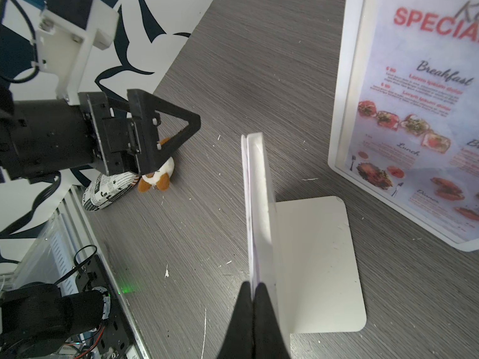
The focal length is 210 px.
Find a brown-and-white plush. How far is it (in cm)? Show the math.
Position in the image: (159, 179)
Endpoints: (140, 191), (173, 170)
Size in pixels = sqrt((173 - 140)^2 + (191 - 170)^2) = 39 px
Real size: about 7.8 cm
Distance from the camera = focal length * real size / size in pixels = 210 * 7.8 / 39 = 42.0 cm
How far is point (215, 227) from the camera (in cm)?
35.7
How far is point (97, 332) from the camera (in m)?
0.39
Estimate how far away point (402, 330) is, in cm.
22.9
